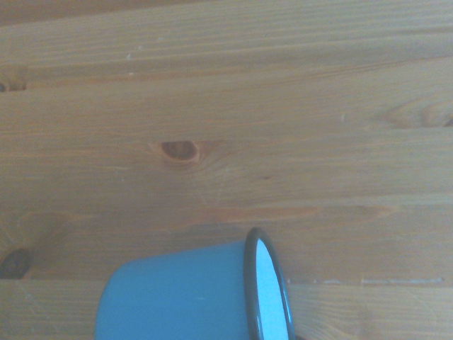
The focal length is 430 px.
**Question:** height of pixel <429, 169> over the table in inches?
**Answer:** Measured up from the table, pixel <429, 169> is at 0.0 inches.

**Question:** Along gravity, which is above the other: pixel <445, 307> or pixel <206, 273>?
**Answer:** Of pixel <445, 307> and pixel <206, 273>, pixel <206, 273> is higher.

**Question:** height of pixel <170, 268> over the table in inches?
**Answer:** Pixel <170, 268> is 2.6 inches above the table.

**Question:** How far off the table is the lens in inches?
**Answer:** The lens's height over the table is 10.5 inches.

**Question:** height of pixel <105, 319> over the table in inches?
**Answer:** Relative to the table, the height of pixel <105, 319> is 3.0 inches.

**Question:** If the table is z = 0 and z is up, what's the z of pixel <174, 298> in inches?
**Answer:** Measured up from the table, pixel <174, 298> is at 3.1 inches.

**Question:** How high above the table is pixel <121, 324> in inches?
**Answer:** Pixel <121, 324> is 3.1 inches above the table.

